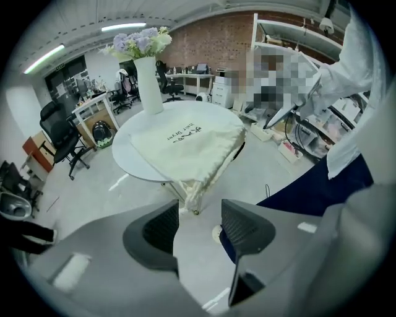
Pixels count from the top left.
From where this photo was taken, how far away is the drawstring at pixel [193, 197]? It's about 137 millimeters away.
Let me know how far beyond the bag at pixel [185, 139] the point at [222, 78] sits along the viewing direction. Close to 1348 millimeters.
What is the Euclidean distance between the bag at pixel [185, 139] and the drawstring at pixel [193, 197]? Estimated: 147 millimeters.
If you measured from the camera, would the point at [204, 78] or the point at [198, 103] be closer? I'd say the point at [198, 103].
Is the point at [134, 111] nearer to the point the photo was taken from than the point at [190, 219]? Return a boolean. false
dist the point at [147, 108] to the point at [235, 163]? It comes to 983 millimeters.
